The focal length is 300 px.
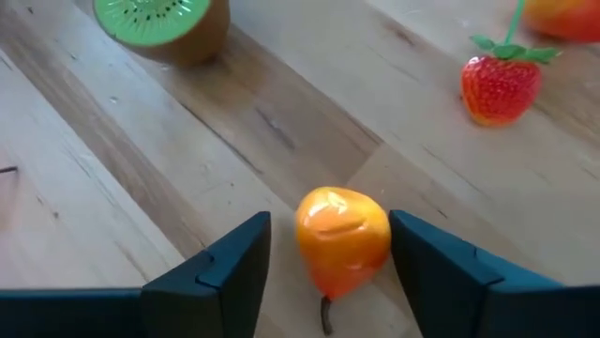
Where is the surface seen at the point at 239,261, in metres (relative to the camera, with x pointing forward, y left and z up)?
(0.067, 0.015, -0.020)

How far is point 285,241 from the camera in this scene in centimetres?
11.7

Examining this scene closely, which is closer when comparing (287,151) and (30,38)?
(287,151)

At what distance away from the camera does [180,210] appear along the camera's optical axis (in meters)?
0.126

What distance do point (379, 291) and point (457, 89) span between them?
0.083 meters

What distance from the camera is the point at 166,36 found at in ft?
0.350

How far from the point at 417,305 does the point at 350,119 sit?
0.233 ft

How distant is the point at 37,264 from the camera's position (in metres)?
0.132

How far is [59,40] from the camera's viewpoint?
6.15 inches

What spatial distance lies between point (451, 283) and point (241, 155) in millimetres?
90

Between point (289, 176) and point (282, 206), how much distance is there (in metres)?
0.012

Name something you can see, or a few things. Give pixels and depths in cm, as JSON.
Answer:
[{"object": "strawberry", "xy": [501, 84], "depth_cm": 10.1}]

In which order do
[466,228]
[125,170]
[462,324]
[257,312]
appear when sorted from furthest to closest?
1. [125,170]
2. [466,228]
3. [257,312]
4. [462,324]

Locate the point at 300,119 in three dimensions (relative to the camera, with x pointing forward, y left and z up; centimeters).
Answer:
(12.6, 0.2, 2.1)

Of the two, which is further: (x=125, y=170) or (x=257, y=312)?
(x=125, y=170)

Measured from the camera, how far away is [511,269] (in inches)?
2.50

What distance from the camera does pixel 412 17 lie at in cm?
12.7

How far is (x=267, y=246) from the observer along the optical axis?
9.2 centimetres
